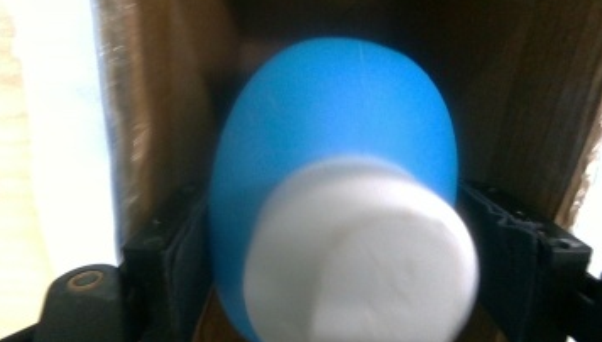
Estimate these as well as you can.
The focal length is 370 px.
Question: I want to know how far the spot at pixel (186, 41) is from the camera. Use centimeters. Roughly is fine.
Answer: 11 cm

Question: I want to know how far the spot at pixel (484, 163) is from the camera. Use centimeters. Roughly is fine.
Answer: 10 cm

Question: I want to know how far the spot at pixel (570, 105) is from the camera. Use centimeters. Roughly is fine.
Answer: 8 cm

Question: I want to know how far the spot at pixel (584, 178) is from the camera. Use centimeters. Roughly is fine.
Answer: 8 cm

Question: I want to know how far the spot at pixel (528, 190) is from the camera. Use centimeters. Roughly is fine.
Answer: 8 cm

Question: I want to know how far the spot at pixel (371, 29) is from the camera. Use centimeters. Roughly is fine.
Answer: 22 cm

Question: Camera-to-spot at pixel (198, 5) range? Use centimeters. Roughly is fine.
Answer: 12 cm

